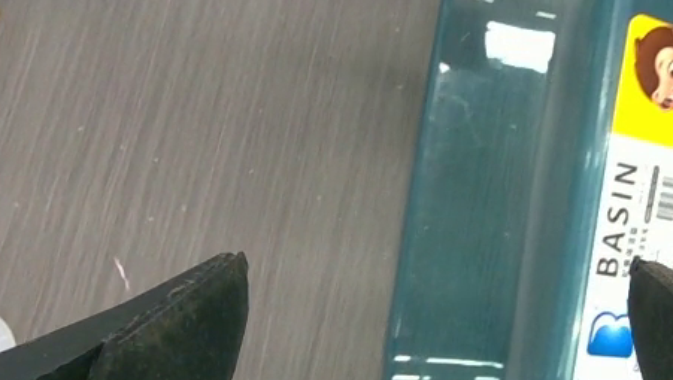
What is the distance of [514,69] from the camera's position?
453 mm

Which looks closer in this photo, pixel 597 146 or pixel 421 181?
pixel 597 146

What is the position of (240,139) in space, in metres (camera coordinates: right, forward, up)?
(-0.066, 0.482, 0.037)

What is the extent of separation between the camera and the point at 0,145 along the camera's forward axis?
1.688 feet

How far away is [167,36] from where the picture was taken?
0.51 meters

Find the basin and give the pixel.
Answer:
(560, 173)

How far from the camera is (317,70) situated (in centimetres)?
48.2

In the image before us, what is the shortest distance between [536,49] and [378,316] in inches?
8.71

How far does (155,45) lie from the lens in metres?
0.51

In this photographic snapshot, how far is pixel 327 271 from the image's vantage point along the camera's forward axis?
452mm

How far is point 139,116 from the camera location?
0.50 meters

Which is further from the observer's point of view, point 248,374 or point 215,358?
point 248,374

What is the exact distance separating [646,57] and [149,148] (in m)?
0.38

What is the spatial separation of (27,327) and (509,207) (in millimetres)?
344

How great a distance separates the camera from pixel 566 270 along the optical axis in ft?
0.64

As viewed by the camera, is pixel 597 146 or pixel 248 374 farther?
pixel 248 374

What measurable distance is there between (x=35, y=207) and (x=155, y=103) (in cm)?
11.2

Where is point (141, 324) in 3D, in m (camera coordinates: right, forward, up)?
(-0.029, 0.105, -0.021)
